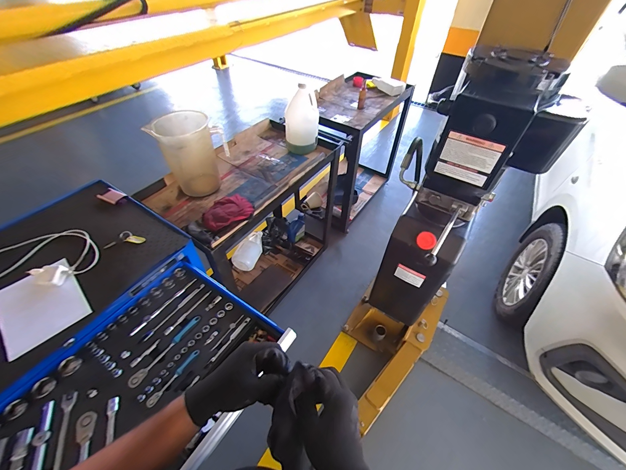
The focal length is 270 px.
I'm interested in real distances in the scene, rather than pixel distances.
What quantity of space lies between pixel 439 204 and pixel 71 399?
0.929m

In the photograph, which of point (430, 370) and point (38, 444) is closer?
point (38, 444)

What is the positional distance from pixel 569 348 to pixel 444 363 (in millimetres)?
558

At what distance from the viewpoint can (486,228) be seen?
89.45 inches

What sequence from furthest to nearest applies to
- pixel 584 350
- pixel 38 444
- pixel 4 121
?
1. pixel 4 121
2. pixel 584 350
3. pixel 38 444

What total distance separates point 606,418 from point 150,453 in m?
1.548

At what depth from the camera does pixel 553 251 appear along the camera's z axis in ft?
4.427

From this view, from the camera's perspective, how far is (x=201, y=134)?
983 mm

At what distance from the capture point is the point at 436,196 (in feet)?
2.094

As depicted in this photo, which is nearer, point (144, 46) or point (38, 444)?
point (38, 444)

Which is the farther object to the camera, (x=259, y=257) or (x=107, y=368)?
(x=259, y=257)

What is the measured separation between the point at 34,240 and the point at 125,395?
0.538 metres

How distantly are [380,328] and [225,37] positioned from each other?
2485 mm

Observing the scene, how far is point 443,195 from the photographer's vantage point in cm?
63.2

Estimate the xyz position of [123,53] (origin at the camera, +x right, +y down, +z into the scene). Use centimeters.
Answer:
(-108.8, -104.2, 156.7)

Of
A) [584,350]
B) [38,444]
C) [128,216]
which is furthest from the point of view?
[584,350]

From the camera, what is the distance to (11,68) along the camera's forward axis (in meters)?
1.565

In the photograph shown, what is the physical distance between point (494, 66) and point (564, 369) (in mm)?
1220

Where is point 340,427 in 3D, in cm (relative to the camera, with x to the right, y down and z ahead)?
(3.5, 24.6, 34.9)

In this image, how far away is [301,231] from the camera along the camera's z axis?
198.5 centimetres

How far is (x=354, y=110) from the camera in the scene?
1.873 m

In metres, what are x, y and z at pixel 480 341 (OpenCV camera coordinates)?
(1.029, 0.655, 1.672)

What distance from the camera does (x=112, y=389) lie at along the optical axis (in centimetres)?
60.0
